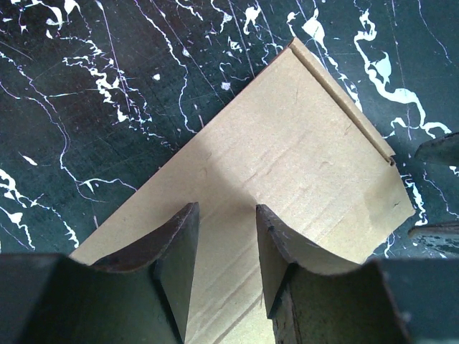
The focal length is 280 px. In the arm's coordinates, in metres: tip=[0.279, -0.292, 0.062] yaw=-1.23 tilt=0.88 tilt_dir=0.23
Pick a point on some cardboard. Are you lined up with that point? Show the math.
Cardboard: at (292, 147)
Spot straight below the gripper: (226, 210)
Gap right in the image ≈ 0.037 m
Gap up in the image ≈ 0.036 m
Image right, in the arm's axes = (cos(yaw), sin(yaw)) = (cos(-1.23), sin(-1.23)) = (0.334, -0.942)
Image up, in the arm's axes = (-sin(yaw), cos(yaw)) = (0.942, 0.334)
Move = gap right × image right + gap up × image up = 0.037 × (0.334, -0.942) + 0.036 × (0.942, 0.334) = (0.046, -0.023) m
New position = tip + move = (0.279, -0.292) + (0.046, -0.023) = (0.325, -0.315) m
Distance to move = √(0.046² + (-0.023)²) = 0.051 m
Lined up (within 0.02 m)? 0.051 ≥ 0.02, so no
